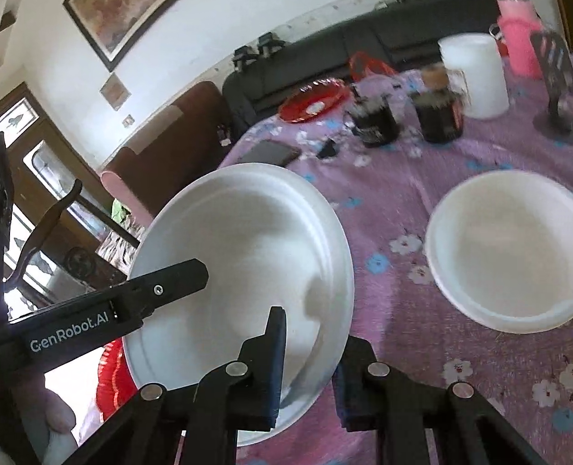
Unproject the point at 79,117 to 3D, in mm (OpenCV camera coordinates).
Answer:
(-2266, -1260, 2229)

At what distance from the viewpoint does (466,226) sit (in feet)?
0.603

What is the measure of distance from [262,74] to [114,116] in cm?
170.4

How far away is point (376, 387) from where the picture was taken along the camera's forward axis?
6.8cm

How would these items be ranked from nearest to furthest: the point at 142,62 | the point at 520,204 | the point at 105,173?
the point at 520,204, the point at 105,173, the point at 142,62

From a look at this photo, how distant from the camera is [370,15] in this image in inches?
42.29

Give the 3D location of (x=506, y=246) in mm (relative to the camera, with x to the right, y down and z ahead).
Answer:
(177, 10, 174)

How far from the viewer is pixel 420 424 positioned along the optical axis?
0.049 metres

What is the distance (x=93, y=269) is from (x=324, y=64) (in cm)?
136.2

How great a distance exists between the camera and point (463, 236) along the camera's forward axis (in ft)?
0.603

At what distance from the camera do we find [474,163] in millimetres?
246

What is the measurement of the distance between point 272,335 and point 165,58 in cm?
222.4

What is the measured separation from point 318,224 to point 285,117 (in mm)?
543

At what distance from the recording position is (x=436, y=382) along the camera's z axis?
0.481ft

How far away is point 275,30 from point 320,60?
422mm

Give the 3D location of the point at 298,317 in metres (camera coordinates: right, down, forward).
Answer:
(0.006, 0.044, 0.141)

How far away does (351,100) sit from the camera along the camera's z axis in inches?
20.03

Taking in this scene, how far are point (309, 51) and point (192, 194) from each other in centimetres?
145.4

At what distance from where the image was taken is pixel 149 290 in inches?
4.76

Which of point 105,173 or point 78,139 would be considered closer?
point 105,173

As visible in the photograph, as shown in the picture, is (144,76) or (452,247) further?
(144,76)

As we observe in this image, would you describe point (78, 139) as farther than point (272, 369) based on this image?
Yes

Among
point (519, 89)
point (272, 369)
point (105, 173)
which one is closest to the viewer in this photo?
point (272, 369)
